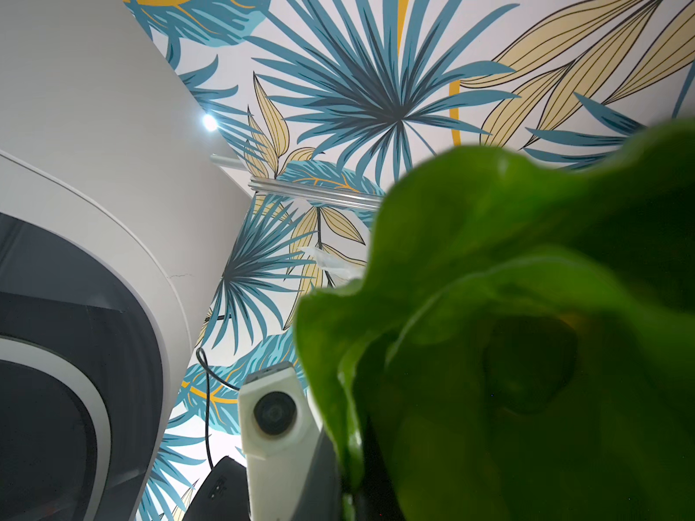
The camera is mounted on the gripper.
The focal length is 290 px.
Of the spot at pixel column 273, row 107 and the spot at pixel column 188, row 450, nearest the camera position is the spot at pixel column 273, row 107.
The z-distance from the camera to the spot at pixel column 564, row 20 is 34.5 cm.
The distance between the camera and the spot at pixel column 483, row 28 comes out to 37.7 cm.
The distance between the lens and the spot at pixel column 186, row 74 is 62.1 cm.
In camera coordinates, the spot at pixel column 278, row 34 has a depth of 47.4 cm.
The range from the camera to the spot at pixel column 313, row 459 is 7.4 cm.
